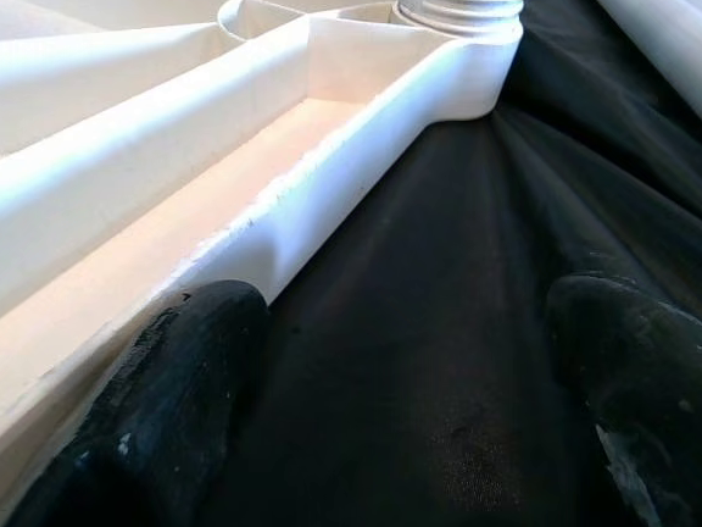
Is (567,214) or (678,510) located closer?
(678,510)

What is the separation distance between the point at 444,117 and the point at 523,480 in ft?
0.429

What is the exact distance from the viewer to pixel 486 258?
13.3 cm

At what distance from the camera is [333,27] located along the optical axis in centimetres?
16.5

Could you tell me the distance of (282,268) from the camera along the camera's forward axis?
11.7 centimetres

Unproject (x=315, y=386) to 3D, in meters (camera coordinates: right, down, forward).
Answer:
(-0.007, 0.026, 0.103)

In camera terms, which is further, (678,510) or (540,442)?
(540,442)

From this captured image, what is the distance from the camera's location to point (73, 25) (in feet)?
0.682

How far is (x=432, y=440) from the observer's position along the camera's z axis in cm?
9.5

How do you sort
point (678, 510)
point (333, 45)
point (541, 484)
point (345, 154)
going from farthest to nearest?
point (333, 45)
point (345, 154)
point (541, 484)
point (678, 510)

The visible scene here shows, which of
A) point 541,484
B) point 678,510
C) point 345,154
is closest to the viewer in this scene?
point 678,510

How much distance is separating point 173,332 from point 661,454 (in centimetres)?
7.0

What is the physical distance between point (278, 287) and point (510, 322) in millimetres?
57

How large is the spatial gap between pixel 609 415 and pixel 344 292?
6.3 centimetres

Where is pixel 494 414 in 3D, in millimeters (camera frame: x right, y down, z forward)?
(29, 31, 100)

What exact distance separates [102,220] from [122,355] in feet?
0.208

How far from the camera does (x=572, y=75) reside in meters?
0.198

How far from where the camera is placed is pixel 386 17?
18.2cm

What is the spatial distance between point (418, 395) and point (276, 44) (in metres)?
0.118

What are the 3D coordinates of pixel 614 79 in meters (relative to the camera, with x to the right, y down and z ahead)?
(0.118, -0.082, 0.211)

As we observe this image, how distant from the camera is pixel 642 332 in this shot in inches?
2.69

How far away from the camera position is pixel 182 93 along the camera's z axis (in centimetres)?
12.9

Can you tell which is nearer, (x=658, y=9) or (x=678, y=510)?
(x=678, y=510)
